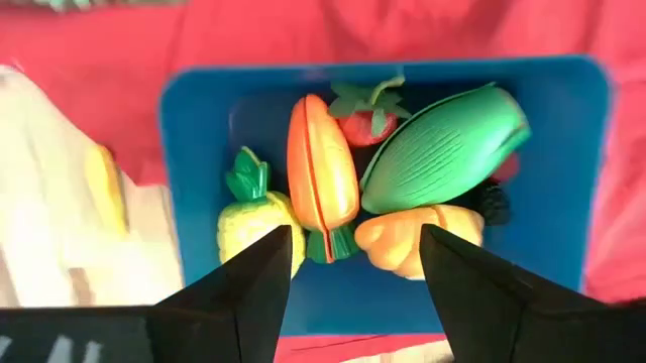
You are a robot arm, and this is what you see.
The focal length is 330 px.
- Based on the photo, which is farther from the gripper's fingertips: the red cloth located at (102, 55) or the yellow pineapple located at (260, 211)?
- The red cloth
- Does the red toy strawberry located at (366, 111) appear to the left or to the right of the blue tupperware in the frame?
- Right
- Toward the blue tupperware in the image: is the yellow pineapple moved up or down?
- Up
